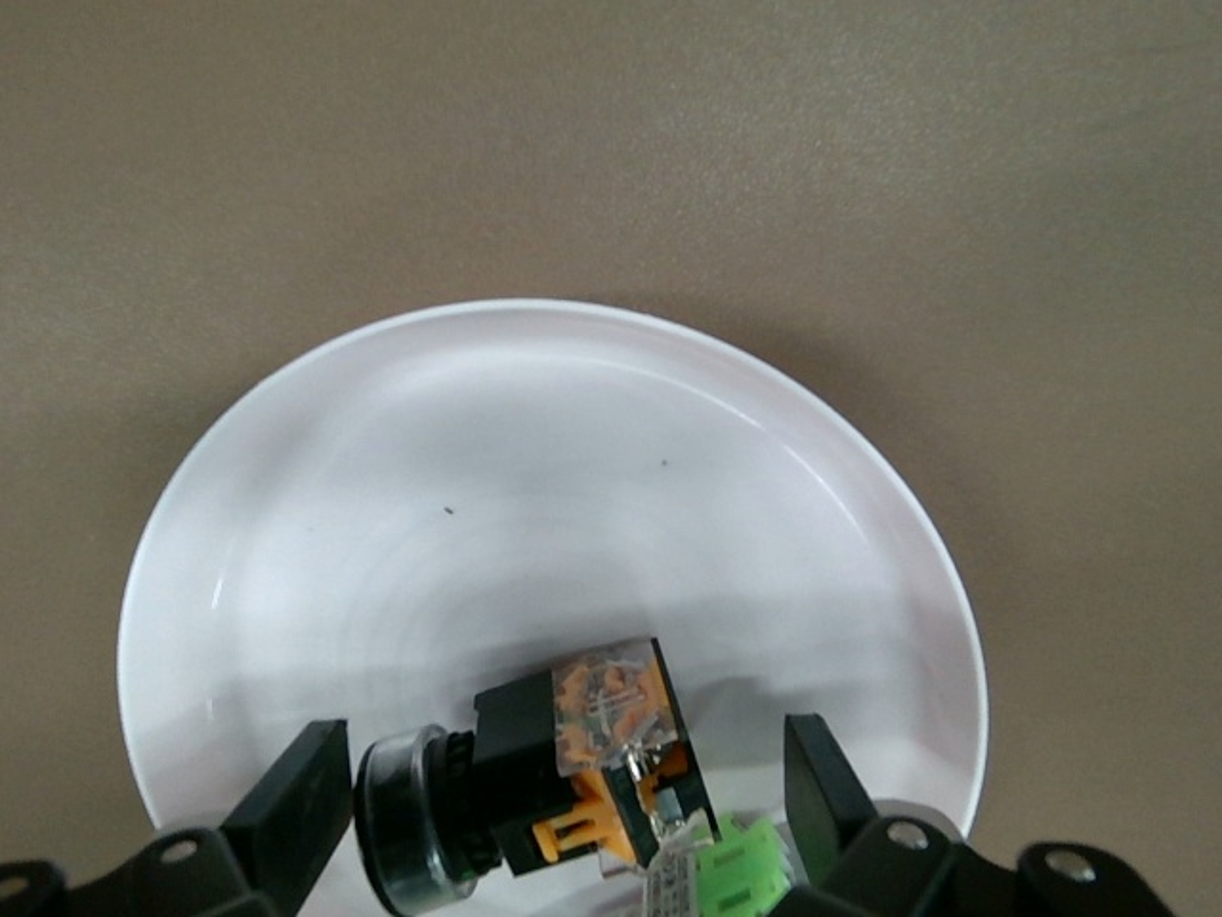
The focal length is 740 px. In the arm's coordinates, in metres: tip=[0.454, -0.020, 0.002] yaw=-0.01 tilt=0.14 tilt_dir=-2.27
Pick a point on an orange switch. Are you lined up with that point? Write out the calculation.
Orange switch: pixel (554, 765)
Going straight down, the gripper lands at: (566, 730)
Error right in the image ~ 0.001 m
Error up in the image ~ 0.008 m (measured parallel to the ground, though from here the point appears below the landing spot)
Image right, in the arm's axes = (cos(yaw), sin(yaw)) = (cos(-0.01), sin(-0.01)) = (1.000, -0.010)
Image up, in the arm's axes = (-sin(yaw), cos(yaw)) = (0.010, 1.000)
Move = error right * image right + error up * image up = 0.001 * (1.000, -0.010) + 0.008 * (0.010, 1.000) = (0.001, 0.008) m
Goal = tip + move = (0.454, -0.020) + (0.001, 0.008) = (0.455, -0.012) m
Length of the move = sqrt(0.001**2 + 0.008**2) = 0.008 m
Lined up (within 0.02 m)? 0.008 < 0.02, so yes
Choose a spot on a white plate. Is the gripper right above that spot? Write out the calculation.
White plate: pixel (573, 478)
Going straight down, the gripper lands at: (566, 730)
Error right in the image ~ 0.001 m
Error up in the image ~ 0.055 m
Image right, in the arm's axes = (cos(yaw), sin(yaw)) = (cos(-0.01), sin(-0.01)) = (1.000, -0.010)
Image up, in the arm's axes = (-sin(yaw), cos(yaw)) = (0.010, 1.000)
Move = error right * image right + error up * image up = 0.001 * (1.000, -0.010) + 0.055 * (0.010, 1.000) = (0.002, 0.055) m
Goal = tip + move = (0.454, -0.020) + (0.002, 0.055) = (0.456, 0.035) m
Length of the move = sqrt(0.002**2 + 0.055**2) = 0.055 m
Lined up (within 0.02 m)? 0.055 >= 0.02, so no
